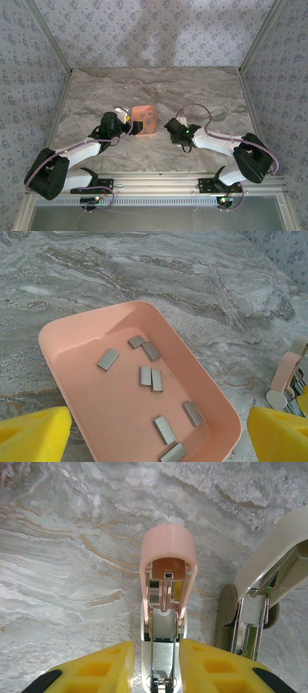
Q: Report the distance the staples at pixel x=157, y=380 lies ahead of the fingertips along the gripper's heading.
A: 11.1 cm
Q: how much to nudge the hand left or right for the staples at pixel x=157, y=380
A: left by 0.1 cm
